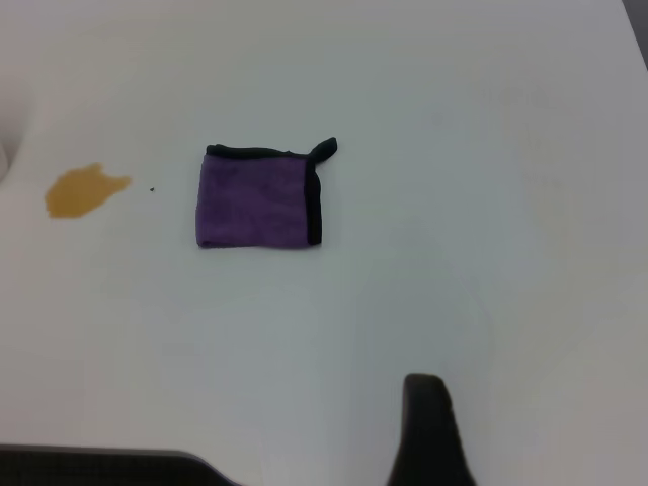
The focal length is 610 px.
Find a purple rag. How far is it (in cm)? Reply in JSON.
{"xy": [257, 192], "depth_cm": 57.4}
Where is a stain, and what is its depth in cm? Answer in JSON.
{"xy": [82, 189], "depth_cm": 59.0}
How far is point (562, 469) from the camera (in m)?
0.451
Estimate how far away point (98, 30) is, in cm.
71.1
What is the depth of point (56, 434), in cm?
46.7
